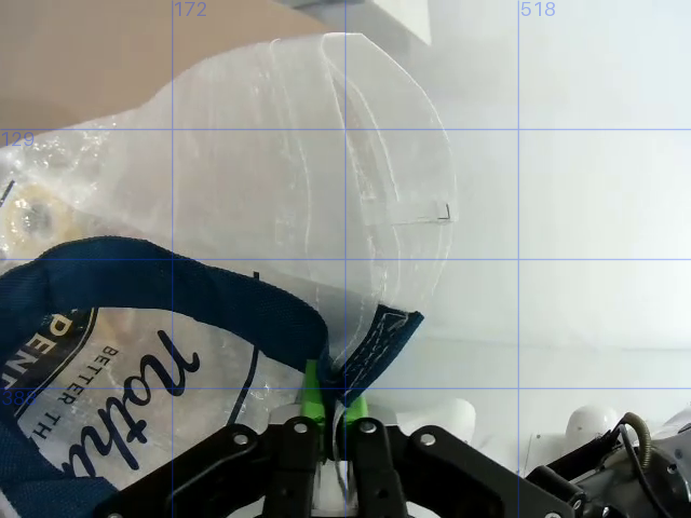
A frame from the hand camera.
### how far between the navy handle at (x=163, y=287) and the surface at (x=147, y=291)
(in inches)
0.5 inches

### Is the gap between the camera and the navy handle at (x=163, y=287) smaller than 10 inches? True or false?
true

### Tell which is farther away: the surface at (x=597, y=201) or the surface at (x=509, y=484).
the surface at (x=597, y=201)

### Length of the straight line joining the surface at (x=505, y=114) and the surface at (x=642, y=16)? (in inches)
17.9 inches

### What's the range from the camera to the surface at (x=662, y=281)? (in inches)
29.2 inches

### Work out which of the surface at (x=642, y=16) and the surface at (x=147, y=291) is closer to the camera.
the surface at (x=147, y=291)

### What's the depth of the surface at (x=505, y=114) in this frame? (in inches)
34.0 inches

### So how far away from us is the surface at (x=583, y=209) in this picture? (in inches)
32.1 inches

